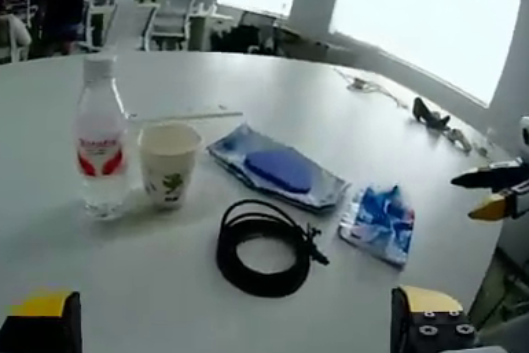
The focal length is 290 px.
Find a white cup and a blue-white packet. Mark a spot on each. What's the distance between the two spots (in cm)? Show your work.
White cup: pixel (166, 144), depth ≈ 33.4 cm
Blue-white packet: pixel (378, 220), depth ≈ 34.9 cm
Difference across the image ≈ 29.0 cm
Depth difference = 34.9 − 33.4 = 1.5 cm
Distance = √(difference across the image² + depth difference²) = √(29.0² + 1.5²) = 29.0 cm
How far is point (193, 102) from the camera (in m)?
0.639
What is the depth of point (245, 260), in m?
0.299
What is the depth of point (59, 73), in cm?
69.6
